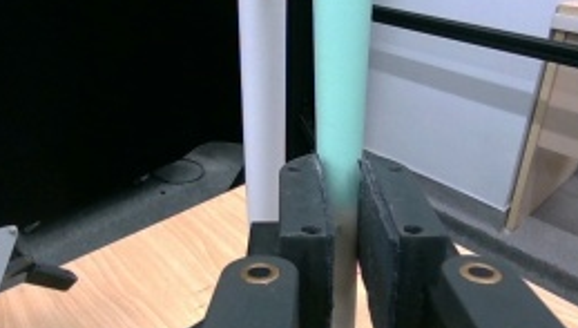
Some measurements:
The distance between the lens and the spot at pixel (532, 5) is 128 cm.
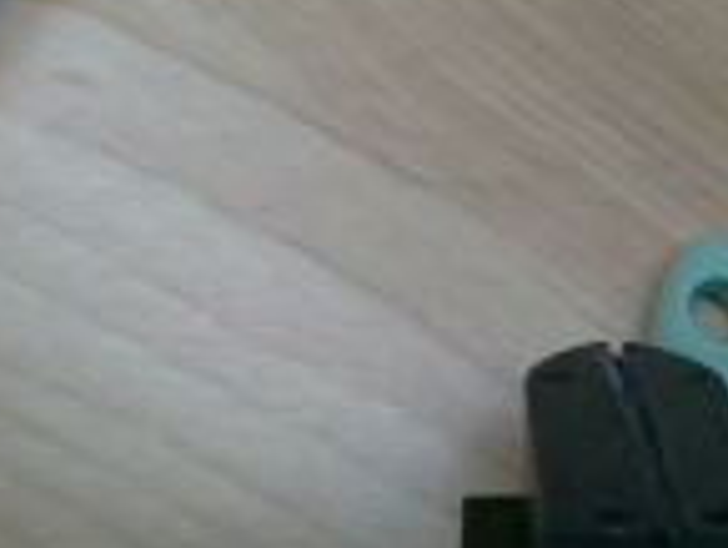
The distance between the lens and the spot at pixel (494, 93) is 13 cm.
